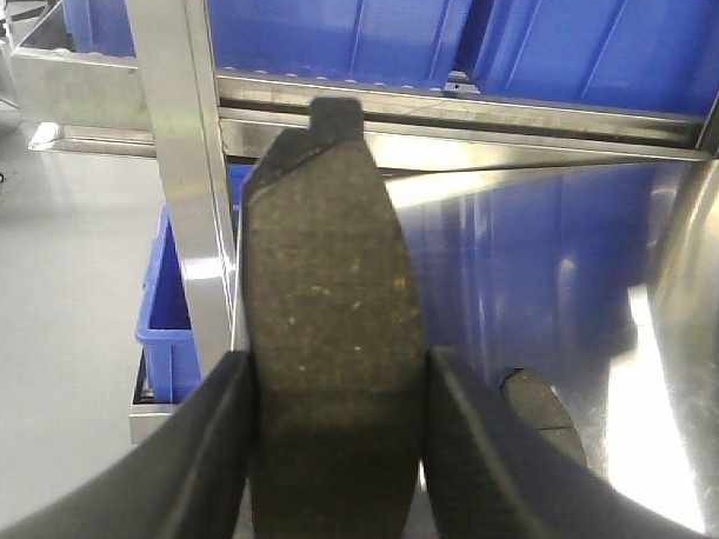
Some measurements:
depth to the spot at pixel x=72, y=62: 21.1 in.
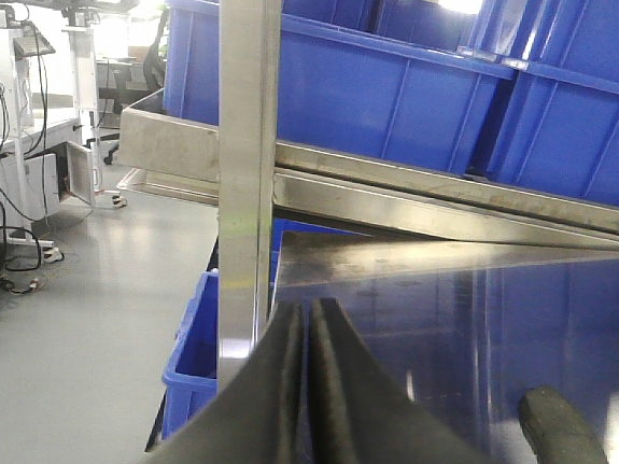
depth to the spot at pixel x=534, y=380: 15.9 in.
